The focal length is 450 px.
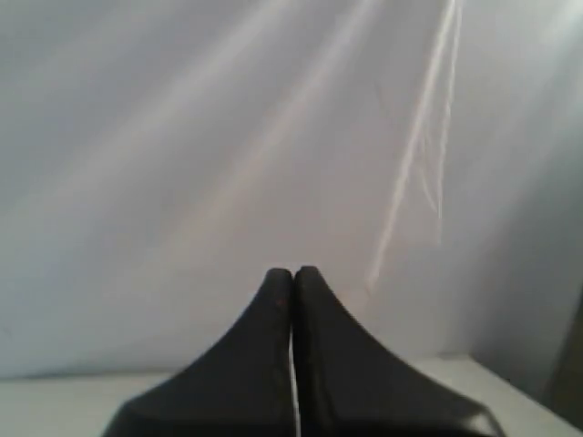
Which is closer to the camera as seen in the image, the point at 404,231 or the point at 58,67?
the point at 58,67

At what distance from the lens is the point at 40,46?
0.45m

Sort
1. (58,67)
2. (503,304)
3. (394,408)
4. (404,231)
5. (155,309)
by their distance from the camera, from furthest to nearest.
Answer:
(503,304)
(404,231)
(155,309)
(58,67)
(394,408)

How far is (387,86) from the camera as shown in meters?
0.63

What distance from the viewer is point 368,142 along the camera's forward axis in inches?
25.38

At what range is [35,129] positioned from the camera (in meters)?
0.47

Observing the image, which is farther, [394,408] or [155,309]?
[155,309]

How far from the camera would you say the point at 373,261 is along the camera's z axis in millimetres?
729

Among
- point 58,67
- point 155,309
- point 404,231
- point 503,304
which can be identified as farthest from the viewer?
point 503,304

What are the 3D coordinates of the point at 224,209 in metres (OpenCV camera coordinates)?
(-0.085, 0.015, 0.582)

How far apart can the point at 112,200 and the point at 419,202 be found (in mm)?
461

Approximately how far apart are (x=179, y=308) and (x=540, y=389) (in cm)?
81.0

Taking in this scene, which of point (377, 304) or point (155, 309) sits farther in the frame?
point (377, 304)

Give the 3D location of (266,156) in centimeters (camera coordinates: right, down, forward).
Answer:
(-3.1, -5.6, 59.0)

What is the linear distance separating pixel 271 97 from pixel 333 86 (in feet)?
0.29

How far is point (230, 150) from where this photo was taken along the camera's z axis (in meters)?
0.57

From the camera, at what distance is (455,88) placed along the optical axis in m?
0.68

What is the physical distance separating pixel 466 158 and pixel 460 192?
0.192ft

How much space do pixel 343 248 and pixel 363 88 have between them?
0.784 feet

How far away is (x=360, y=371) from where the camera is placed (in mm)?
71

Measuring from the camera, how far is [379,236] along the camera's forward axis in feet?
2.34

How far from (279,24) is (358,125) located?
17.6cm

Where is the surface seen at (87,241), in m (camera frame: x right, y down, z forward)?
(-0.230, 0.050, 0.515)
